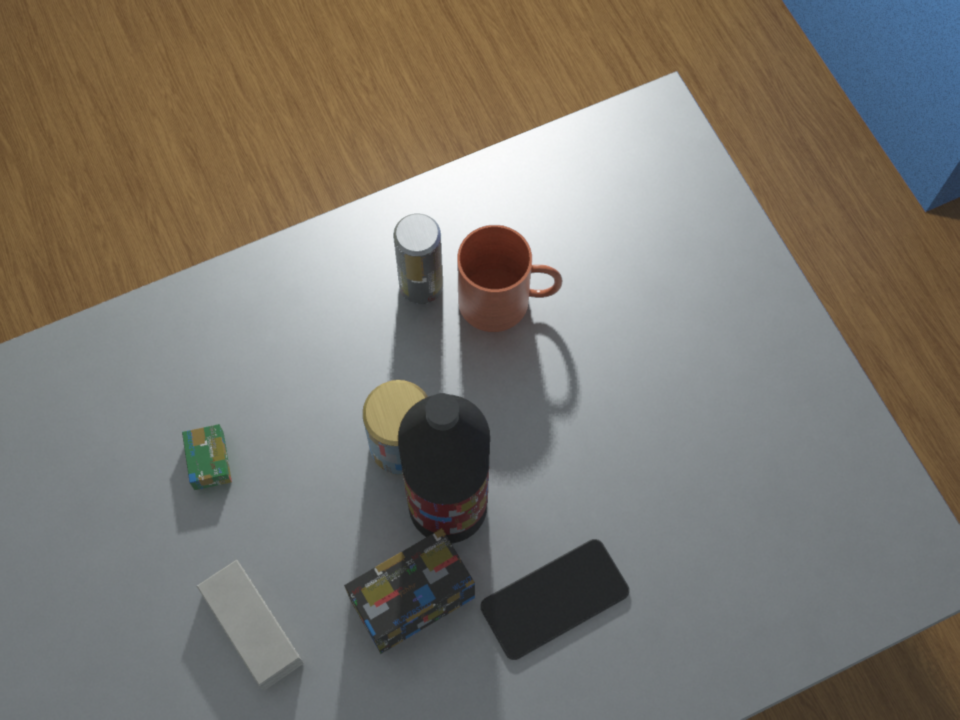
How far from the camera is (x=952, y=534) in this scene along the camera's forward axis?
1.442 meters

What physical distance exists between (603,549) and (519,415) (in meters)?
0.182

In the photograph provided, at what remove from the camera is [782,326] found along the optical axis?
1.536 metres

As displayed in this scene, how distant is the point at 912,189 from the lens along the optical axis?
2334mm

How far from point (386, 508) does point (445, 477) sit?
0.250 m

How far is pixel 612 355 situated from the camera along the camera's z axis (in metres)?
1.521

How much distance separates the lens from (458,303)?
153.8 centimetres

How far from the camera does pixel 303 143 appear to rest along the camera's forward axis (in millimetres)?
2374

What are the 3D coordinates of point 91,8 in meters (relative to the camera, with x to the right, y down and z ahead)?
(-0.740, -0.669, 2.484)

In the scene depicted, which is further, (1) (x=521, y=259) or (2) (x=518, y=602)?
(1) (x=521, y=259)

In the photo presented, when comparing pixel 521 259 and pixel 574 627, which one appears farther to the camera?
pixel 521 259

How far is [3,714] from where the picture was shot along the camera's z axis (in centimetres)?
136.3

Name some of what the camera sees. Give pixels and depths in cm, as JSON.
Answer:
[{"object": "mug", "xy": [498, 268], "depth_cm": 155.6}, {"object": "phone", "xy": [554, 599], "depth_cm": 140.4}]

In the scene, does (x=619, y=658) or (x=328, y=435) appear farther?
(x=328, y=435)

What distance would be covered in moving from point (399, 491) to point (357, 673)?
0.204 metres

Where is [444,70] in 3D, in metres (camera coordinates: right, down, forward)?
(-0.066, -0.540, 2.436)

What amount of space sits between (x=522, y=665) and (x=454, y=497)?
9.15 inches

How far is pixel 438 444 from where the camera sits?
1189 mm
